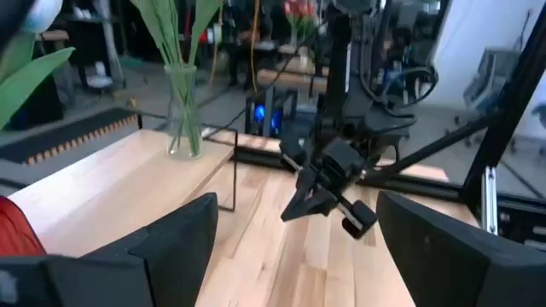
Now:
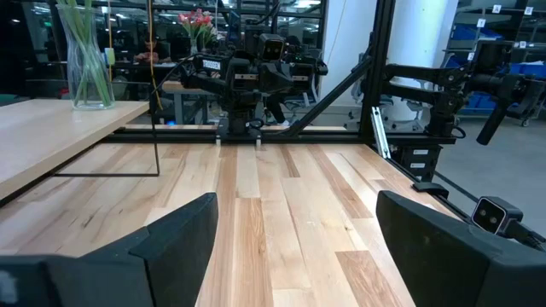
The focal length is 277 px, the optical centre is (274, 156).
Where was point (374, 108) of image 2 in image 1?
[489, 169]
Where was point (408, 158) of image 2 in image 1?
[523, 235]
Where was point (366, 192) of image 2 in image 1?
hidden
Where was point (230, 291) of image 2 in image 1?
out of view
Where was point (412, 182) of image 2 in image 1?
hidden
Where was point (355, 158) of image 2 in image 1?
hidden
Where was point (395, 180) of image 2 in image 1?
hidden
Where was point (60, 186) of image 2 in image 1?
hidden
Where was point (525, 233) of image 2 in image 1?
out of view
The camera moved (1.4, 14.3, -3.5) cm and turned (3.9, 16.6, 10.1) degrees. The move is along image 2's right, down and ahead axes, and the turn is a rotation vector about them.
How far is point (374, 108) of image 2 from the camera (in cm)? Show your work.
Same point in image 1: (489, 169)
Lens distortion: small
With the camera's turn undone = (489, 169) rotated by (-3.9, -16.6, -10.1) degrees = (383, 159)
Shift in y = 159 − 108 = 51 px
Pixels from centre = 159 − 156 = 3 px
Depth = (focal length × move down − pixels from centre × move ahead) ÷ shift = (277 × 14.3 − 3 × (-3.5)) ÷ 51 = (3961.1 − (-10.5)) ÷ 51 = 3971.6 ÷ 51 = 77.9 cm
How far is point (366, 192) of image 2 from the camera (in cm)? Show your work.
Same point in image 1: hidden, so can't triangulate
Depth by eye ≈ 53.6 cm
